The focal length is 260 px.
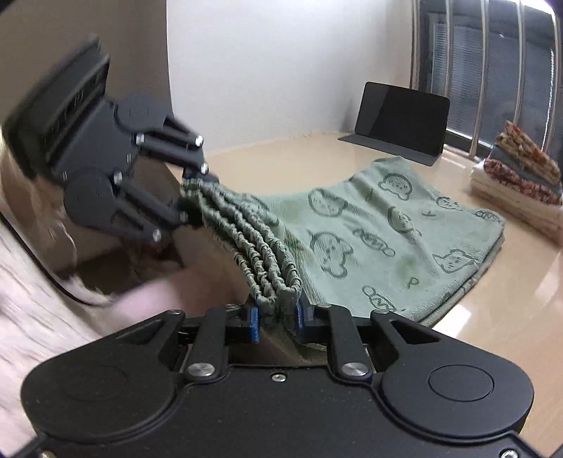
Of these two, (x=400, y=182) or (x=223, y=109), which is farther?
(x=223, y=109)

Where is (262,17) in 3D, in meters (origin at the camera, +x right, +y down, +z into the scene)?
(-0.040, -0.558, 0.525)

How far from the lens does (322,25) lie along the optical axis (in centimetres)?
62.2

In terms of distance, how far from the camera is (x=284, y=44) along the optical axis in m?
0.603

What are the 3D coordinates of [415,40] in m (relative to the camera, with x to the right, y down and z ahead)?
(0.523, -0.716, 0.700)

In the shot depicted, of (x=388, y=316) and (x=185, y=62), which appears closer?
(x=388, y=316)

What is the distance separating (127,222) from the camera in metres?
0.195

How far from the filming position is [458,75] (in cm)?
63.1

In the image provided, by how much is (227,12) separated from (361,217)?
0.584m

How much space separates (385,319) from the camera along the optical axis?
0.082 meters

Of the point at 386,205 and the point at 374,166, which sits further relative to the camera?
the point at 374,166

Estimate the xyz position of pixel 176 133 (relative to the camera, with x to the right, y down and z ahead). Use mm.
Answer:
(-101, -95, 234)

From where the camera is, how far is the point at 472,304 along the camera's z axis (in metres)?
0.231

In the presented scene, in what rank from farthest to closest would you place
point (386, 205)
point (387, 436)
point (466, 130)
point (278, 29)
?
1. point (466, 130)
2. point (278, 29)
3. point (386, 205)
4. point (387, 436)

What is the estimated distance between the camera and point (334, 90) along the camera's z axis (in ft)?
2.543

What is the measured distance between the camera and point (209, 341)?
6.9cm

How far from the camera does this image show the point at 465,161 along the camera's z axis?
65.7 centimetres

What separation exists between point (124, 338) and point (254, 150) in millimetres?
639

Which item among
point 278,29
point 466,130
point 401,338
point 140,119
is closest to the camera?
point 401,338

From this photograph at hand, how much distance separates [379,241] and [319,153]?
0.373m

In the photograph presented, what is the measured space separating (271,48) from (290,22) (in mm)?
110

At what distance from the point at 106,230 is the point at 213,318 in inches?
6.09

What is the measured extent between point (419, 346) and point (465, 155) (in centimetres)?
90.8
